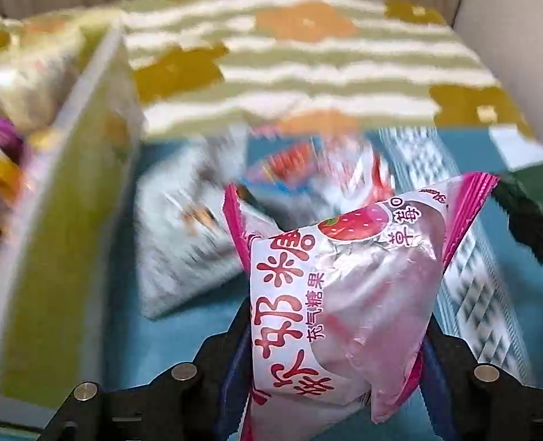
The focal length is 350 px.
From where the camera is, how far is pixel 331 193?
0.226 metres

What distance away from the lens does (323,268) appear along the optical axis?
0.298 ft

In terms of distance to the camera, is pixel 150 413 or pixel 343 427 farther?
pixel 343 427

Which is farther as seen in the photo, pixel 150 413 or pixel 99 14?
pixel 99 14

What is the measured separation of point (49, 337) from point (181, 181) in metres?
0.125

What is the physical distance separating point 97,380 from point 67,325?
0.056m

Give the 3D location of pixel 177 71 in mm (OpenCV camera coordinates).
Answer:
(-221, -328, 716)

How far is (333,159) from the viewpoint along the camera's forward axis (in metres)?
0.220

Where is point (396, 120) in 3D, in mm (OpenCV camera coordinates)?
(236, -194, 622)

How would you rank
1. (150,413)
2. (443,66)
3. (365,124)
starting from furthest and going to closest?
(443,66), (365,124), (150,413)

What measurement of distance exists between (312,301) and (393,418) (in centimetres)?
16.8

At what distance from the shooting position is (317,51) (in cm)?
77.9

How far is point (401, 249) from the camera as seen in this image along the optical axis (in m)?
0.087

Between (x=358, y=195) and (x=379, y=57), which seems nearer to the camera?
(x=358, y=195)

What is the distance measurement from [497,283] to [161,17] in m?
1.083

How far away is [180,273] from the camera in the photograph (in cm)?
22.4

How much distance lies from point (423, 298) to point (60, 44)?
0.983 feet

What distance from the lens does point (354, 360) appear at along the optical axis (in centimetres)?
8.3

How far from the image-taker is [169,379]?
2.97 inches

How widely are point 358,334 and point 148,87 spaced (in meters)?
0.744

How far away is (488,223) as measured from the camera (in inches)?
11.03

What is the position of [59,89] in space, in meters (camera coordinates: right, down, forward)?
(-0.178, -0.103, 0.232)

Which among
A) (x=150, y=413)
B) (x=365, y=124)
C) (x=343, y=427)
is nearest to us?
(x=150, y=413)
